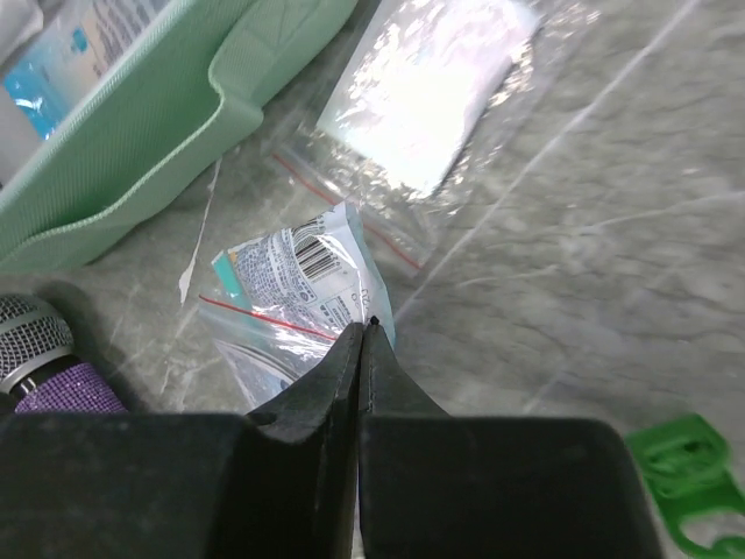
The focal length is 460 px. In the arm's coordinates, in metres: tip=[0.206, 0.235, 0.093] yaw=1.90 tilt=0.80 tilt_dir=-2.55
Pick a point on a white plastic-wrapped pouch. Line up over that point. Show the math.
White plastic-wrapped pouch: pixel (296, 284)
Where the gripper would land: (414, 297)
Offset right in the image ≈ -0.026 m
Offset up in the image ≈ 0.015 m
Image right, in the arm's axes = (cos(yaw), sin(yaw)) = (cos(1.90), sin(1.90)) = (-0.323, 0.946)
Image up, in the arm's axes = (-sin(yaw), cos(yaw)) = (-0.946, -0.323)
Move = offset right · image right + offset up · image up = -0.026 · (-0.323, 0.946) + 0.015 · (-0.946, -0.323) = (-0.006, -0.029) m
Target = tip + move = (0.206, 0.235) + (-0.006, -0.029) = (0.200, 0.206) m
Length of the move = √((-0.006)² + (-0.029)²) = 0.030 m
Lined up before the move (within 0.02 m)? 0.030 ≥ 0.02, so no
